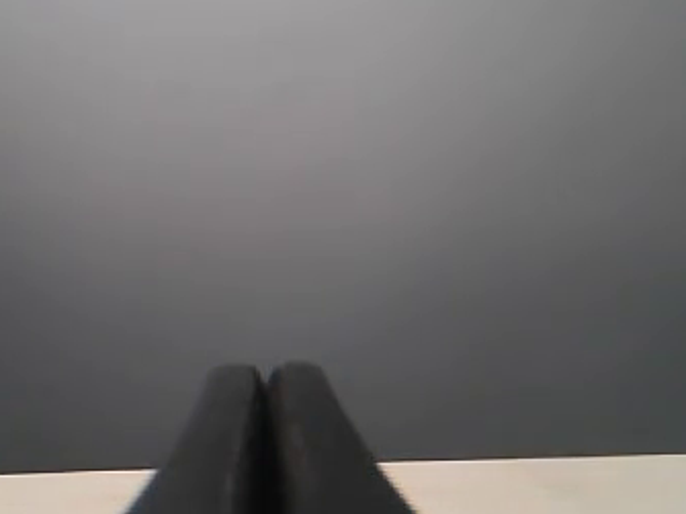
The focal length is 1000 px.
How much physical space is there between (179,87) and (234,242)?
118 mm

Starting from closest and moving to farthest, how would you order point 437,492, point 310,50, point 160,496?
point 160,496, point 437,492, point 310,50

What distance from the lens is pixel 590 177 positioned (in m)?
0.718

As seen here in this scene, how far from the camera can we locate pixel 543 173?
715 mm

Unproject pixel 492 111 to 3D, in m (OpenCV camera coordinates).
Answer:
(0.102, -0.100, 0.699)

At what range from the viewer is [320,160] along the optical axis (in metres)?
0.703

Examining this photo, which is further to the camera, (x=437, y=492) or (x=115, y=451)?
(x=115, y=451)

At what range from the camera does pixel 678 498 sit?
52.5 cm

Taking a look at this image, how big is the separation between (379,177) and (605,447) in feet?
0.874

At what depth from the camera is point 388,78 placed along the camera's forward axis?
2.251 ft

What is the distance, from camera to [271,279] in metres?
0.726

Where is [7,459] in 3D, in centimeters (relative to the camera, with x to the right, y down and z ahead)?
(-25.3, 15.3, 75.8)

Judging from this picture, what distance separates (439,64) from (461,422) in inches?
10.43

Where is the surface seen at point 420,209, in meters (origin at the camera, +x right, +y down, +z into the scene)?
(0.055, -0.033, 0.717)

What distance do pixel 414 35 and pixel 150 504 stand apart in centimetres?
62.2

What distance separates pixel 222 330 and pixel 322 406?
2.104 ft

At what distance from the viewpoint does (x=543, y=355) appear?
753mm

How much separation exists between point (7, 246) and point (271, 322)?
0.198 metres

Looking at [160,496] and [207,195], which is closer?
[160,496]

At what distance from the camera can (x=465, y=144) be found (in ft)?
2.312

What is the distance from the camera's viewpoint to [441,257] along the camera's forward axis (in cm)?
72.7

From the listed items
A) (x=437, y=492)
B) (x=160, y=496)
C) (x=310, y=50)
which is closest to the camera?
(x=160, y=496)
